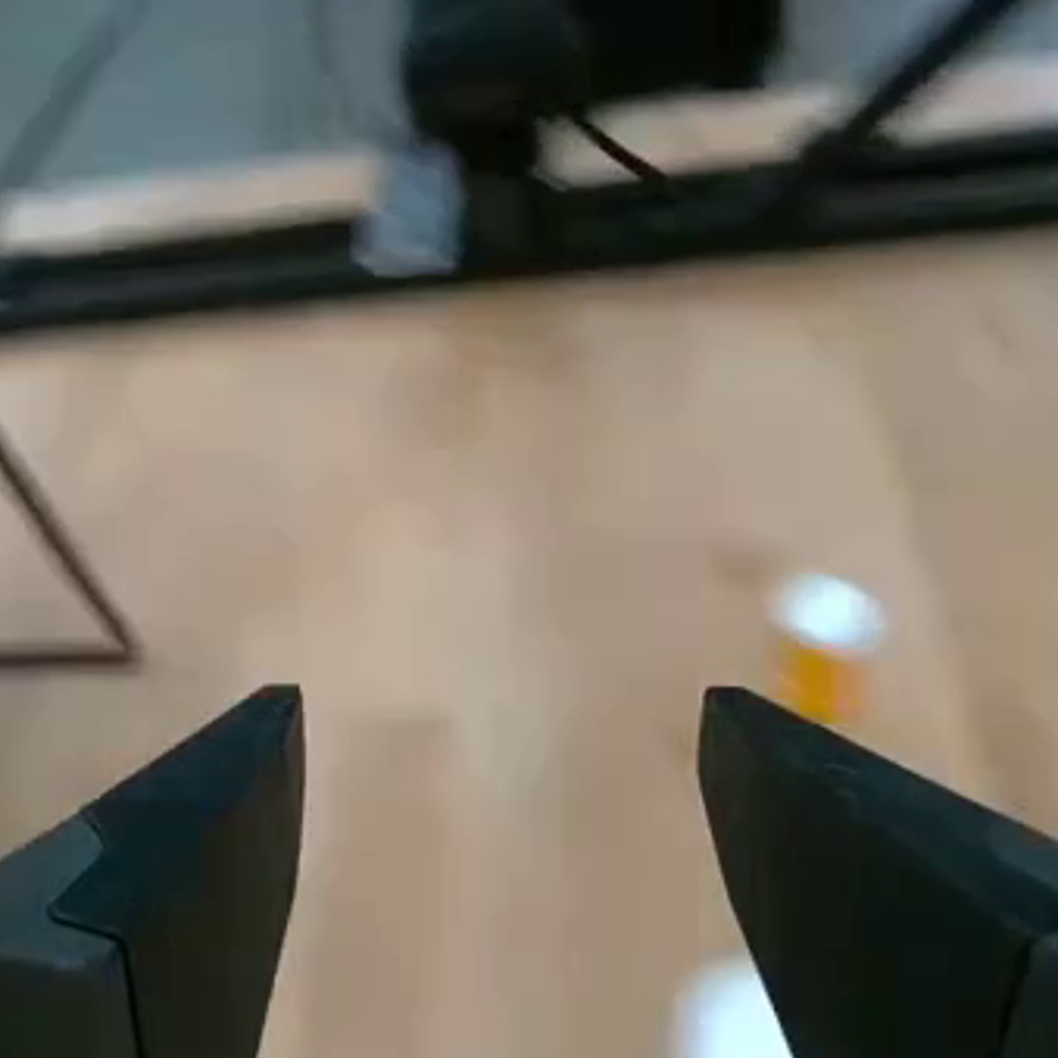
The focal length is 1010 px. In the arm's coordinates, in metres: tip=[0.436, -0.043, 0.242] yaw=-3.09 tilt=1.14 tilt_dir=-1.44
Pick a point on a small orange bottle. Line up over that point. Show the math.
Small orange bottle: at (822, 638)
Spot straight below the gripper: below the image
Gap right in the image ≈ 0.093 m
Gap up in the image ≈ 0.148 m
Image right, in the arm's axes = (cos(yaw), sin(yaw)) = (cos(-3.09), sin(-3.09)) = (-0.999, -0.052)
Image up, in the arm's axes = (-sin(yaw), cos(yaw)) = (0.052, -0.999)
Move = gap right * image right + gap up * image up = 0.093 * (-0.999, -0.052) + 0.148 * (0.052, -0.999) = (-0.085, -0.153) m
New position = tip + move = (0.436, -0.043) + (-0.085, -0.153) = (0.351, -0.196) m
Length of the move = sqrt((-0.085)^2 + (-0.153)^2) = 0.175 m
Lined up before moving (within 0.02 m)? 0.175 >= 0.02, so no
